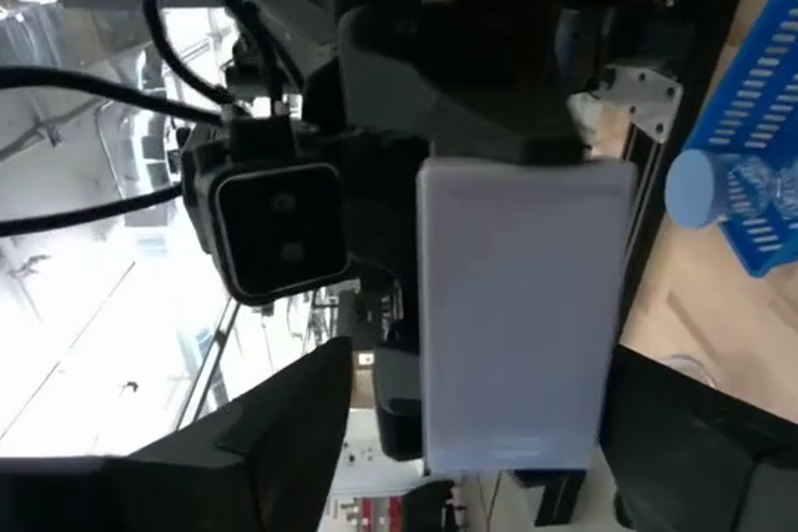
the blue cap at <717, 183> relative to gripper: right 0.140 metres / up 0.014 metres / forward 0.150 metres
